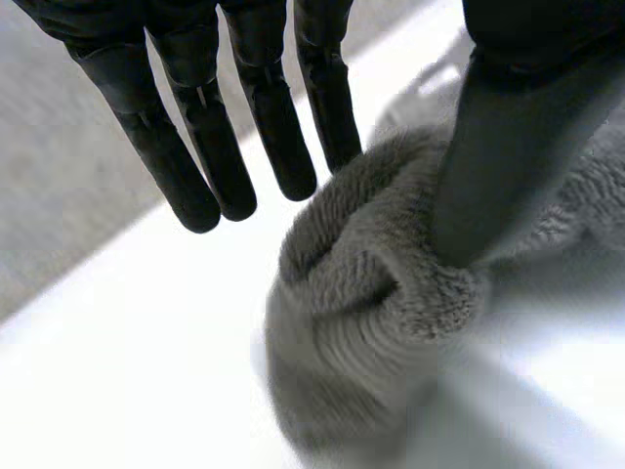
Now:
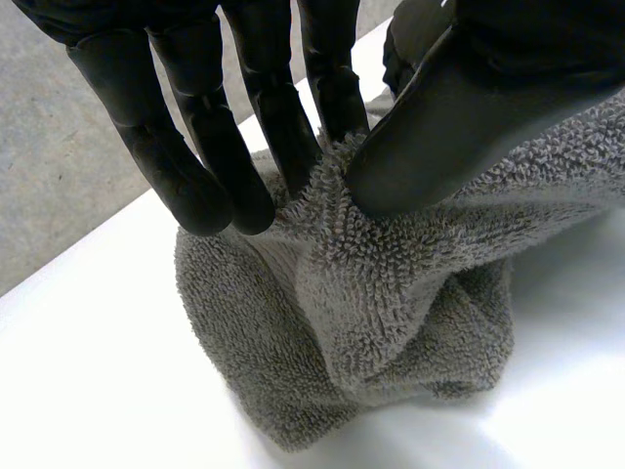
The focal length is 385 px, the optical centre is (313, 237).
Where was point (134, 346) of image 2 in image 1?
[155, 348]
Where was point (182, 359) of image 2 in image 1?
[200, 367]
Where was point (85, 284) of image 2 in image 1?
[118, 279]
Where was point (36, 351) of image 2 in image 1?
[66, 346]
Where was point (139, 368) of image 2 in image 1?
[156, 374]
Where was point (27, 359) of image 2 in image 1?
[57, 354]
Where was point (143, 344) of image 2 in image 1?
[163, 347]
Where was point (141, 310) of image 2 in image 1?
[166, 308]
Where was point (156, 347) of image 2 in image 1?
[176, 351]
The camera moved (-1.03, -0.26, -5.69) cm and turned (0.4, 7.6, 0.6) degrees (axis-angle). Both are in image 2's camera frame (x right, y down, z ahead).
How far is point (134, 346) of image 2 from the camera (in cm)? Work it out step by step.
In image 1: (155, 348)
Lens distortion: small
Without the rotation = (155, 348) rotated by (-0.4, -7.6, -0.6) degrees = (92, 361)
Parallax in x = 92 − 134 = -42 px
Pixels from centre = 92 − 313 = -221 px
Depth = (focal length × move right − pixels from centre × move ahead) / parallax = (385 × (-1.03) − (-221) × (-5.69)) / (-42) = (-396.55 − 1257.49) / (-42) = -1654.04 / (-42) = 39.4 cm
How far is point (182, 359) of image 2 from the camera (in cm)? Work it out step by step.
In image 1: (200, 367)
Lens distortion: small
Without the rotation = (200, 367) rotated by (-0.4, -7.6, -0.6) degrees = (143, 378)
Parallax in x = 143 − 182 = -39 px
Pixels from centre = 143 − 313 = -170 px
Depth = (focal length × move right − pixels from centre × move ahead) / parallax = (385 × (-1.03) − (-170) × (-5.69)) / (-39) = (-396.55 − 967.3) / (-39) = -1363.85 / (-39) = 35.0 cm
